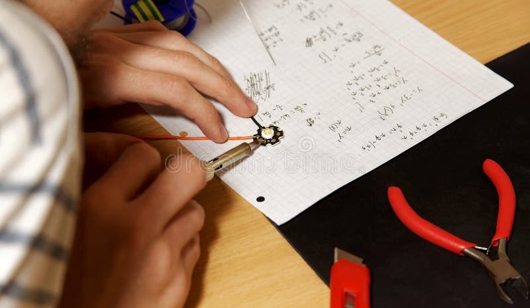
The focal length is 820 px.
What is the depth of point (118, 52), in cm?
63.1
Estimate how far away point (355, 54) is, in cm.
66.9
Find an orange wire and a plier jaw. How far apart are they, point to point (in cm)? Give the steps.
Orange wire: pixel (184, 137), depth ≈ 62.0 cm
Plier jaw: pixel (501, 271), depth ≈ 52.5 cm
Difference across the image ≈ 23.0 cm
Depth difference = 62.0 − 52.5 = 9.5 cm
Straight-line distance = √(difference across the image² + depth difference²) = √(23.0² + 9.5²) = 24.9 cm
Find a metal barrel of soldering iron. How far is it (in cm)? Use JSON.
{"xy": [230, 157], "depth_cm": 57.9}
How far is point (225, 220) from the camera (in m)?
0.573
